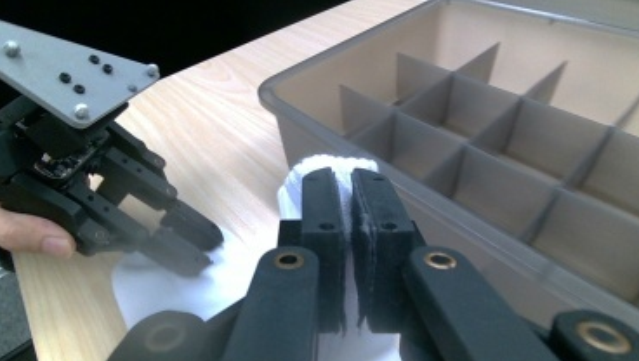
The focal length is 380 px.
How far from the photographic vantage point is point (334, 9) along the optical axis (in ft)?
1.827

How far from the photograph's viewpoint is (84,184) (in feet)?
0.679

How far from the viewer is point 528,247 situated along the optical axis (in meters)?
0.151

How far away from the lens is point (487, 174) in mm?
244

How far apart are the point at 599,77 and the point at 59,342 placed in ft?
1.397

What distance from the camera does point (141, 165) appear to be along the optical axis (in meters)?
0.239

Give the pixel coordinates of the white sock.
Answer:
[325,165]

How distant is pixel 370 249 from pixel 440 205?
103 mm

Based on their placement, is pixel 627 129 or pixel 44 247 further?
pixel 627 129

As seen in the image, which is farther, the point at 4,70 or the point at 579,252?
the point at 579,252

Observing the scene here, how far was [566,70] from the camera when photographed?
0.314 metres

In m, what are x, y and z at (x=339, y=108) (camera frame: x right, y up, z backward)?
(0.017, 0.062, -0.325)

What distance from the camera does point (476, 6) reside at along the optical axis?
13.51 inches

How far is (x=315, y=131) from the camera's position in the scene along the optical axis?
8.53 inches

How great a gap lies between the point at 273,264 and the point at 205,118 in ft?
1.128

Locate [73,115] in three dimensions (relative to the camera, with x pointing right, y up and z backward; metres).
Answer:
(-0.112, 0.030, -0.168)

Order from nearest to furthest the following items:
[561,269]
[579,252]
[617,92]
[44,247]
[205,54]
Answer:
[561,269] < [44,247] < [579,252] < [617,92] < [205,54]

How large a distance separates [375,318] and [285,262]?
0.026 metres
